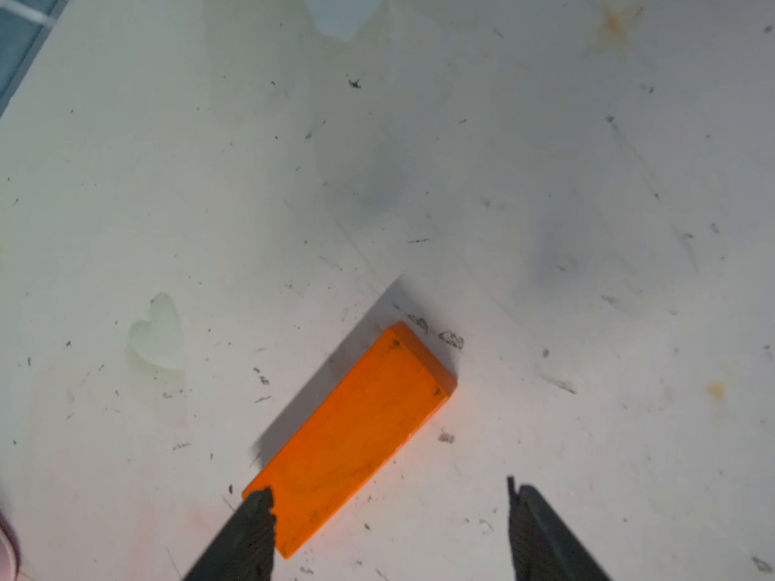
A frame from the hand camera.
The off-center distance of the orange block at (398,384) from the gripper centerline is 0.5 cm to the right.
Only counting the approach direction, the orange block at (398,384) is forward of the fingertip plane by 4.5 cm.
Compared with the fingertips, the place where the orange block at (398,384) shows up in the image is higher.
